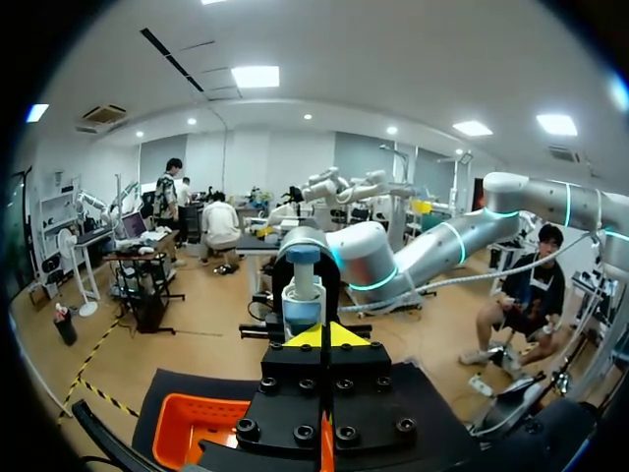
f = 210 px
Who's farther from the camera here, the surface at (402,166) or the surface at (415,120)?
the surface at (402,166)
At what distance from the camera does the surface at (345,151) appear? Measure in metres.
around 4.81 m
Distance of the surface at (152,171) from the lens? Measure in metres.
around 3.77 m
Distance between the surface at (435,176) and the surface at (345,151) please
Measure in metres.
around 2.91 m
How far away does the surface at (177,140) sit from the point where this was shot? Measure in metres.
around 3.74 m
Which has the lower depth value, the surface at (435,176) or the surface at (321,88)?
the surface at (321,88)
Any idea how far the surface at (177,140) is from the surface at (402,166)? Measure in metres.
around 6.03 m
